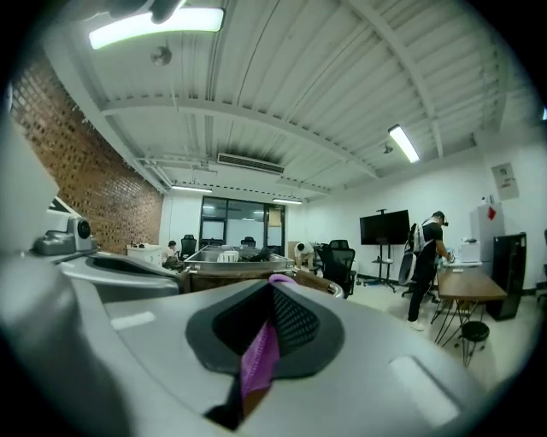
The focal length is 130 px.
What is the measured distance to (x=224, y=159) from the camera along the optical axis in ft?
8.715

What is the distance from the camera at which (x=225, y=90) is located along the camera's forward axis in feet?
4.565

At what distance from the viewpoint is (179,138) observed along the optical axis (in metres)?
1.999

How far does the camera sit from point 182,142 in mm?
2096
